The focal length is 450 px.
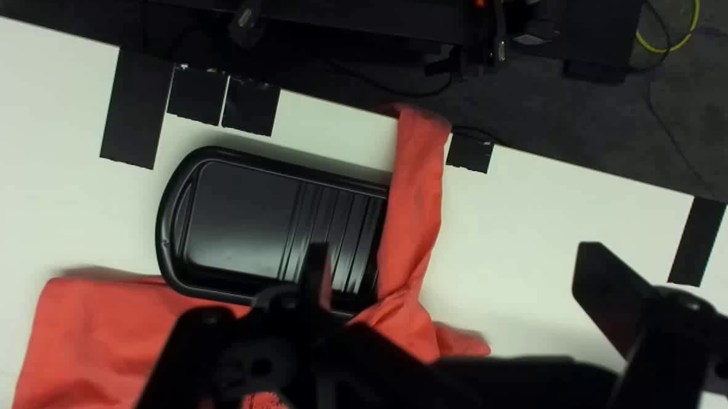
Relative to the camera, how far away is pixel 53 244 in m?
0.453

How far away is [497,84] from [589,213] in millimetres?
790

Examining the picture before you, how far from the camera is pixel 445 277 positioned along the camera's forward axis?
526mm

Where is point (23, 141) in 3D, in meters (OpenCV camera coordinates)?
(-0.326, -0.061, 0.430)

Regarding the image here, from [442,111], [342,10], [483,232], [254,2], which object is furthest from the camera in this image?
[442,111]

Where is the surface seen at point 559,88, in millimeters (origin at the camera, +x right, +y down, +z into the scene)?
(549, -326, 1271)

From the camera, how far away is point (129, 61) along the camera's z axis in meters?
0.428

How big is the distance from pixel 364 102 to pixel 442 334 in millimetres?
773

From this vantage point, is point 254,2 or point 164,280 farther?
point 164,280

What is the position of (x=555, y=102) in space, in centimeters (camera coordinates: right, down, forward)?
(53.9, -28.8, 127.5)

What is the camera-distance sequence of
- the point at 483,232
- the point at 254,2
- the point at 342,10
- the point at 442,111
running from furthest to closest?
the point at 442,111 > the point at 483,232 > the point at 342,10 > the point at 254,2

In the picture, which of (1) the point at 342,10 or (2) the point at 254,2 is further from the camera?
(1) the point at 342,10

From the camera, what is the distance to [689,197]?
21.88 inches

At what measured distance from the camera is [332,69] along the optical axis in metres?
1.143

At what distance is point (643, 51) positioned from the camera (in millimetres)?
1278

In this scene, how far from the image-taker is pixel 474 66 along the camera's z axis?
0.536 m

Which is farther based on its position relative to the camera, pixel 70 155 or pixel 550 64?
pixel 550 64

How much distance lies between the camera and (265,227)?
480 millimetres

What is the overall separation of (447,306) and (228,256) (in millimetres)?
257

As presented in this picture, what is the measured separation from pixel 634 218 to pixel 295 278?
40.9 cm

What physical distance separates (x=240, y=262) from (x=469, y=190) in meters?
0.263

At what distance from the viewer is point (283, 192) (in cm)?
47.4

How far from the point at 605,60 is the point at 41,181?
61.0cm
